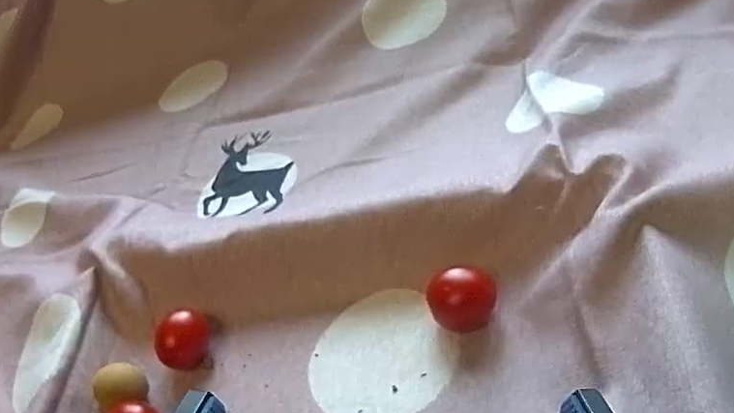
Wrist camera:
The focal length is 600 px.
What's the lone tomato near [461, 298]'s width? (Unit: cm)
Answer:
3
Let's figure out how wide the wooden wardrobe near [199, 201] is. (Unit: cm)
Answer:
wooden wardrobe not visible
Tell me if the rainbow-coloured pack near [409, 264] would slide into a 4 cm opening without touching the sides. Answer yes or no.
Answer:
no rainbow-coloured pack in this image
